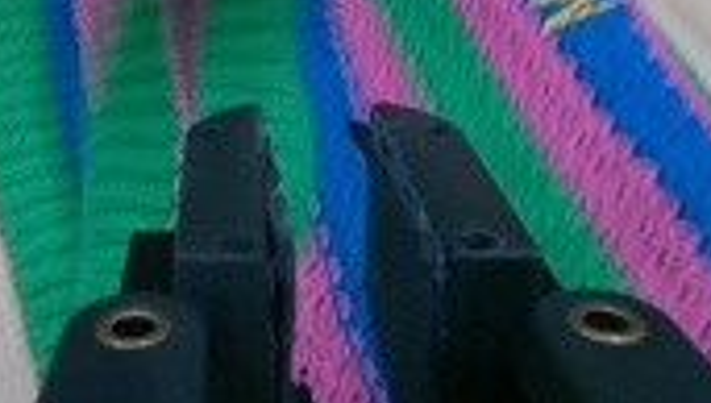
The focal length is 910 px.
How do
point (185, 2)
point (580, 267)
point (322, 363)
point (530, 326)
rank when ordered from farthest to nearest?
point (185, 2) → point (580, 267) → point (322, 363) → point (530, 326)

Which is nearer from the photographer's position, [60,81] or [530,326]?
[530,326]

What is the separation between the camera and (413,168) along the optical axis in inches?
3.56

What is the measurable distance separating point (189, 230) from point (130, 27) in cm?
12.4

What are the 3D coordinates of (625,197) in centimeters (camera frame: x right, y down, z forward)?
(5.0, -0.1, 17.7)

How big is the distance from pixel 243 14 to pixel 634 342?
5.43 inches

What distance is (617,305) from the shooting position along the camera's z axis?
0.075 metres

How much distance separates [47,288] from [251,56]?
0.205 feet

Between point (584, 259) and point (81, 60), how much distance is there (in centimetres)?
10.9

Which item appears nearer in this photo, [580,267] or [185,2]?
[580,267]

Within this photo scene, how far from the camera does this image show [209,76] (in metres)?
0.185

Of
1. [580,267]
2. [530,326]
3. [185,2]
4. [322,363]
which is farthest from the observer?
[185,2]

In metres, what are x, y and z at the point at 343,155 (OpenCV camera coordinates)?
(-0.003, -0.009, 0.178)

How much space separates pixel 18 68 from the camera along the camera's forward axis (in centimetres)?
18.6

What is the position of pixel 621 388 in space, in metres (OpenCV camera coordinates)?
(0.018, 0.013, 0.066)

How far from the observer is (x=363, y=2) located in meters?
0.198

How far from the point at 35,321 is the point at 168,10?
0.238 feet

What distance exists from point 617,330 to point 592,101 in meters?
0.119

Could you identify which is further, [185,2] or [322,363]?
[185,2]

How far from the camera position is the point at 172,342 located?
0.068m

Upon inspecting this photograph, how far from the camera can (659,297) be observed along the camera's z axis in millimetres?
167

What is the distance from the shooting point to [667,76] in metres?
0.190

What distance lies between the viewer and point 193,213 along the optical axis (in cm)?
8.1
